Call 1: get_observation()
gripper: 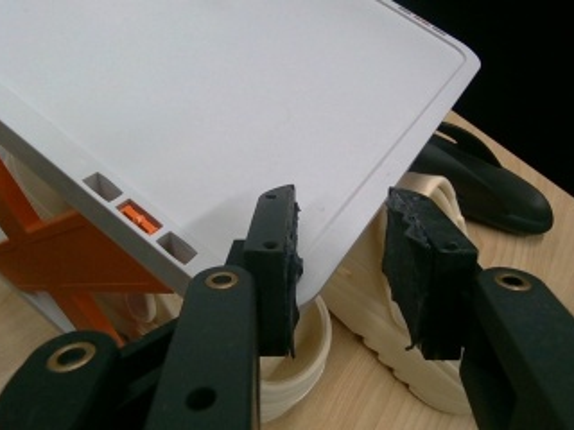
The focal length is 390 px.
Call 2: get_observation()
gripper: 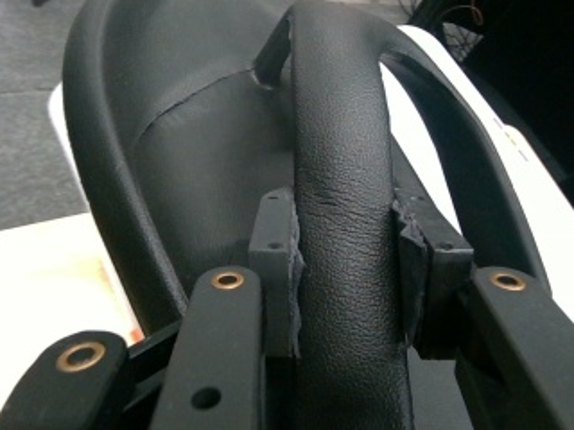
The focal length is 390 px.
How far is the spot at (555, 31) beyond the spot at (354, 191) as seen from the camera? The spot at (555, 31) sits 0.892 metres further back.
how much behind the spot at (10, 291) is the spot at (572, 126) By about 0.736 metres.
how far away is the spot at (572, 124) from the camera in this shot Its depth is about 1.012 metres.
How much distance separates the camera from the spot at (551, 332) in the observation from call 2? The spot at (551, 332) in the observation from call 2 sits about 0.058 metres away.
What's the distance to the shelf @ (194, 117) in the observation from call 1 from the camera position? Its depth is about 0.137 metres.
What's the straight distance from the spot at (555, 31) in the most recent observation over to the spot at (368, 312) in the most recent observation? Somewhere around 1.244 metres.
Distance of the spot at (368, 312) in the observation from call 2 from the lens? Its depth is about 0.087 metres.
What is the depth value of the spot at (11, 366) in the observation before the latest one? That's 0.220 metres.
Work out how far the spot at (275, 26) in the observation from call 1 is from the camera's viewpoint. 0.194 metres.
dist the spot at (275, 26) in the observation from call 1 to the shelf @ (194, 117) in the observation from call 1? 0.087 metres or so.
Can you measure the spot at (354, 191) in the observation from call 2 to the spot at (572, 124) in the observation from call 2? About 1.211 metres.
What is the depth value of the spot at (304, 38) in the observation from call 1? Approximately 0.194 metres.
